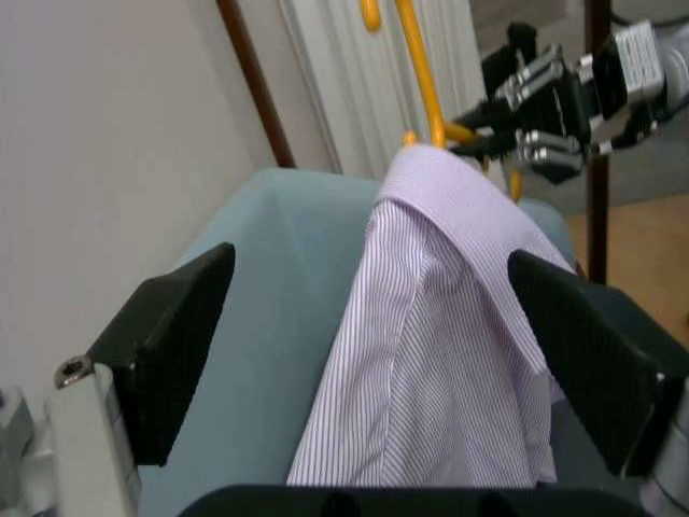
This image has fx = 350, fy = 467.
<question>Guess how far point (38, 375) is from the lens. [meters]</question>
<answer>0.483m</answer>
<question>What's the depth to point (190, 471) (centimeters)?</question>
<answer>58.7cm</answer>
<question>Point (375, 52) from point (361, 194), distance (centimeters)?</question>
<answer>52.9cm</answer>
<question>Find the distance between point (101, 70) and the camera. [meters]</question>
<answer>0.610m</answer>
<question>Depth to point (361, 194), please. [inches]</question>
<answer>31.4in</answer>
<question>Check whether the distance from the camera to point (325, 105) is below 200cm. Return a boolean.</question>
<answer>true</answer>
